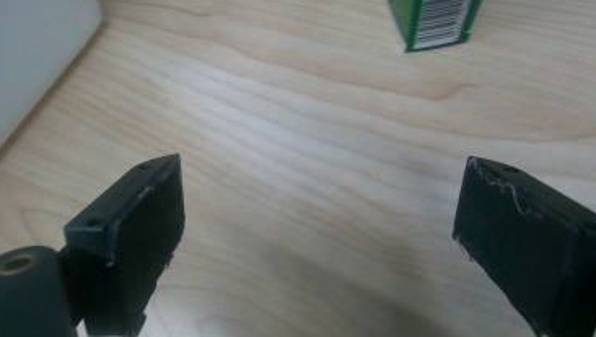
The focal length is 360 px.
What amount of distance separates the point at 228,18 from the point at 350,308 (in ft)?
0.499

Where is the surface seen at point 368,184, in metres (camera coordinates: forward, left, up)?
(0.137, -0.027, -0.006)

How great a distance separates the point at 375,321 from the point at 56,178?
0.147 metres

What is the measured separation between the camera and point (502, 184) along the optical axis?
0.080m

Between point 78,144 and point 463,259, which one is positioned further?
point 78,144

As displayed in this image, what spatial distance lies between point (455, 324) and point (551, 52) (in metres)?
0.121

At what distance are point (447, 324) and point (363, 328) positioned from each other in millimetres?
26

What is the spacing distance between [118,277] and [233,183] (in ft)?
0.269

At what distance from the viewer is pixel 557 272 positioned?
2.64 inches

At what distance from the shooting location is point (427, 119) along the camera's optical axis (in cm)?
14.6

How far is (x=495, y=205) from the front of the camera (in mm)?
82

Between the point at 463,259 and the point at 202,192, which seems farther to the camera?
the point at 202,192

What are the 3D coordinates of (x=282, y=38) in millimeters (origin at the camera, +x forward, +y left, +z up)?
(174, 8, 65)

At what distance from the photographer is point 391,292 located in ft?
0.396

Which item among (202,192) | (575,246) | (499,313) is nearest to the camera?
(575,246)

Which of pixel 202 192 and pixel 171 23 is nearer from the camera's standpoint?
pixel 202 192

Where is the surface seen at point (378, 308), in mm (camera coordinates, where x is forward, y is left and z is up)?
(119, -26, -46)

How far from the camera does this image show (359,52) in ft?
0.541

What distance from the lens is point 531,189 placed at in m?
0.075

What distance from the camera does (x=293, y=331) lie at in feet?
0.390

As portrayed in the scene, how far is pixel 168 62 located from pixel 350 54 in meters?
0.092

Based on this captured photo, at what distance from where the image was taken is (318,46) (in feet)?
0.556

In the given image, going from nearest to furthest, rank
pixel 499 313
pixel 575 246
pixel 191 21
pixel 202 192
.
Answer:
1. pixel 575 246
2. pixel 499 313
3. pixel 202 192
4. pixel 191 21
